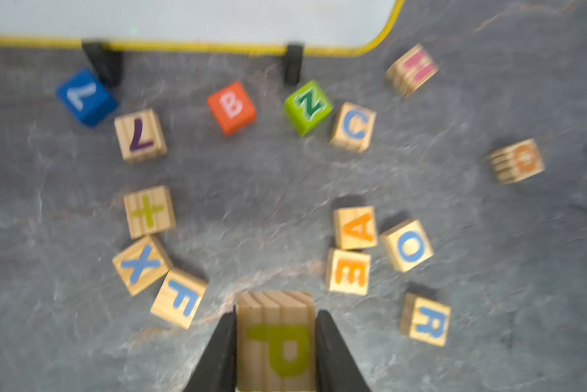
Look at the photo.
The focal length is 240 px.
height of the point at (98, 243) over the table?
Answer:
Its height is 0 mm.
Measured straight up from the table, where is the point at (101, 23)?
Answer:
Its height is 31 mm.
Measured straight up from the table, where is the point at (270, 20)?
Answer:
It's 35 mm up.
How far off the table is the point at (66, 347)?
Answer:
It's 0 mm up.
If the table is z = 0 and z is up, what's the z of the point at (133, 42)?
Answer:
It's 20 mm up.
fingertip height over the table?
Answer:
The tips are 102 mm up.
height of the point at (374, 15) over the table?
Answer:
It's 44 mm up.
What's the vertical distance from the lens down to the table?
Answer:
It's 202 mm up.
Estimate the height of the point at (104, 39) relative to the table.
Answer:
It's 22 mm up.
